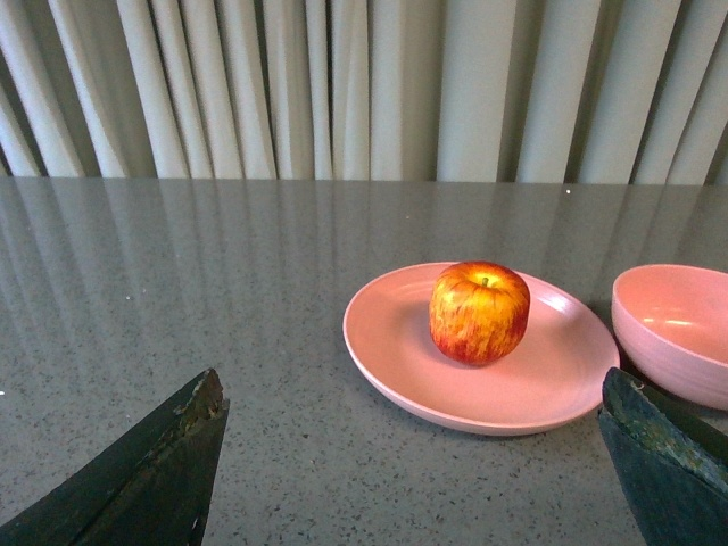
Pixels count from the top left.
Distance from the jaw tips to the apple along the approach axis? (Unit: inches) Return JSON. -> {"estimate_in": 6.7}
Distance from the jaw tips to the bowl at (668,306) along the approach axis? (Unit: inches) Return JSON. -> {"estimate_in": 8.9}
Distance from the jaw tips to the plate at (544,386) along the approach axis? (Unit: inches) Return JSON. -> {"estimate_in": 6.0}
Measure how far the plate sits above or below the gripper's centerline in the wrist view. (Unit: inches) Return JSON. Count up as positive. -> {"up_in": -5.8}
Work out how far left or right the plate is from the claw. (Unit: inches) Return JSON. Positive means right. -> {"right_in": 4.5}
